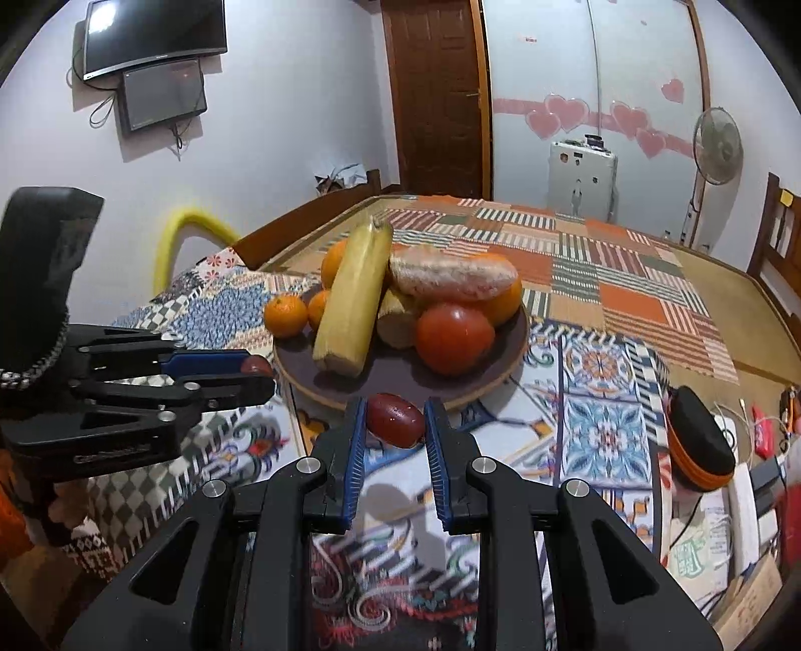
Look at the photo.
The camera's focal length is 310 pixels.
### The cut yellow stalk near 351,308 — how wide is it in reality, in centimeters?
Just about 3.3 cm.

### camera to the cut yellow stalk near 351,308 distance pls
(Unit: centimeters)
19.2 cm from the camera.

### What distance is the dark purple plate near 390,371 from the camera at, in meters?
That's 0.212 m.

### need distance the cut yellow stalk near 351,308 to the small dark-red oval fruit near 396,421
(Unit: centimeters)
Estimated: 9.6 cm.

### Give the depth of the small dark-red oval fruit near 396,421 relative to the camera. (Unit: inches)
Around 4.5 in.

